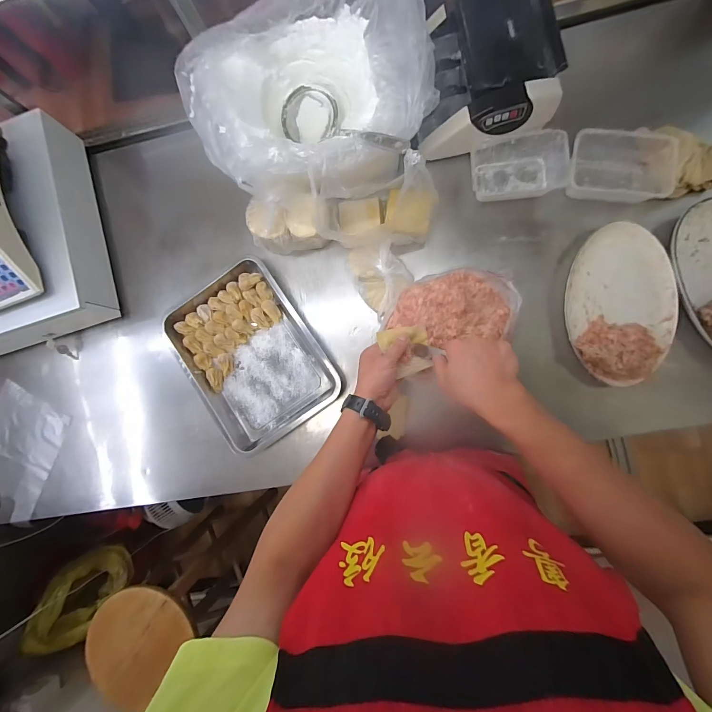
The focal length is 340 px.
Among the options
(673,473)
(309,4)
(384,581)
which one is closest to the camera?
(384,581)

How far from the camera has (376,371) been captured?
0.49 metres

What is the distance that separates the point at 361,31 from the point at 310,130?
16.7cm

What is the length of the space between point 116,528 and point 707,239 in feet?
5.60

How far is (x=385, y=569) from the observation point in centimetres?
30.4

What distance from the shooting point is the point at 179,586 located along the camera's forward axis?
0.88m

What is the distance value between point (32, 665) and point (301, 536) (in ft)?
4.18

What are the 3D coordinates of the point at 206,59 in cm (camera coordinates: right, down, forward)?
(-22.5, -44.7, 51.9)

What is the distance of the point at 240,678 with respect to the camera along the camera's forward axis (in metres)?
0.25

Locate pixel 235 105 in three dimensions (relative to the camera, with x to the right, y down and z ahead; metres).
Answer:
(-0.196, -0.407, 0.560)

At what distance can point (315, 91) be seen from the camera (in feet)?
1.97

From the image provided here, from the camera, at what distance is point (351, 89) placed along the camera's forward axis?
1.888ft

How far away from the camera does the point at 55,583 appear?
102.9 centimetres

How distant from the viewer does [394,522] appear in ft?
1.15

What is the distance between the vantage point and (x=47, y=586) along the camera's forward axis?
1.03 meters

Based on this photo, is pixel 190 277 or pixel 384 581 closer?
pixel 384 581

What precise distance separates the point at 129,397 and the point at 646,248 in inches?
44.49

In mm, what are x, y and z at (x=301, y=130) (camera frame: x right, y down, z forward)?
(-101, -420, 641)

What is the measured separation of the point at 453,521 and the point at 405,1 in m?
0.69

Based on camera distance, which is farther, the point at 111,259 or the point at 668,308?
the point at 111,259

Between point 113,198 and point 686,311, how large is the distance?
47.00 inches

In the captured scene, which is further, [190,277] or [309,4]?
[190,277]

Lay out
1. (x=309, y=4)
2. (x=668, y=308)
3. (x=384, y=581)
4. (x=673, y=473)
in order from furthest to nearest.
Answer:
(x=673, y=473)
(x=668, y=308)
(x=309, y=4)
(x=384, y=581)
